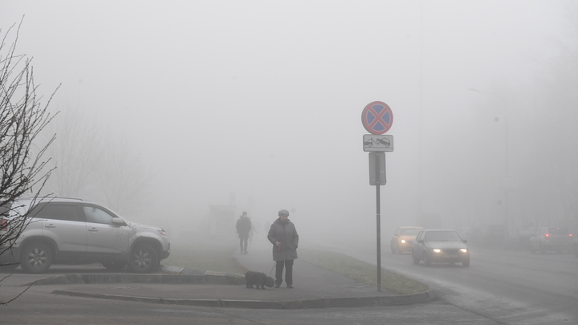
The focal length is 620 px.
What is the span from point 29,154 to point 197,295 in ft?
19.7

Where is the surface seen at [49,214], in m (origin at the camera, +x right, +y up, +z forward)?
(-5.53, -1.20, 14.24)

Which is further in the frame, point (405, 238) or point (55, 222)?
point (405, 238)

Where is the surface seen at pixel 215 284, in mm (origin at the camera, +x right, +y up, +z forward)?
(-1546, -2568, 12992)

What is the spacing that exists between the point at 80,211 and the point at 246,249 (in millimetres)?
12472

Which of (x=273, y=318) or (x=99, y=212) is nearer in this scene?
(x=273, y=318)

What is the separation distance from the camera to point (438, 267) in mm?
21016

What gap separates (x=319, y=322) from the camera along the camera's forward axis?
8492 millimetres

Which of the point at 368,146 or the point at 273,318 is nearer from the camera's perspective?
the point at 273,318

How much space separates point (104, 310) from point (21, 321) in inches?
53.2

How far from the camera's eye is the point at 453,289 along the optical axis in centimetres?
1366

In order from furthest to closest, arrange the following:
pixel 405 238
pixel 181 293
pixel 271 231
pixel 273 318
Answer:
pixel 405 238, pixel 271 231, pixel 181 293, pixel 273 318

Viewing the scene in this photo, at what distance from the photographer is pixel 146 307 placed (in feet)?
29.7

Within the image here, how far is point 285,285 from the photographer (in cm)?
1316

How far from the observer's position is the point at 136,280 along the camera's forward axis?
13.2m

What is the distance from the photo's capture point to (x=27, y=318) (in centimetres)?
739

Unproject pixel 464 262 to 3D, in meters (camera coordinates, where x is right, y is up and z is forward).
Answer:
(6.00, -3.40, 21.11)

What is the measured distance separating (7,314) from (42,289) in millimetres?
3103

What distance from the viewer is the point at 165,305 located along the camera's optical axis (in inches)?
372

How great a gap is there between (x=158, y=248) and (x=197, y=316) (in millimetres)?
7221

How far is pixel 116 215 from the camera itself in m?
15.1

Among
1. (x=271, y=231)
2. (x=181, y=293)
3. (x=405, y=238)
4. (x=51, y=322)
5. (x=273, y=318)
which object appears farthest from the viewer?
(x=405, y=238)

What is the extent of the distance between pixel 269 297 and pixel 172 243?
102ft
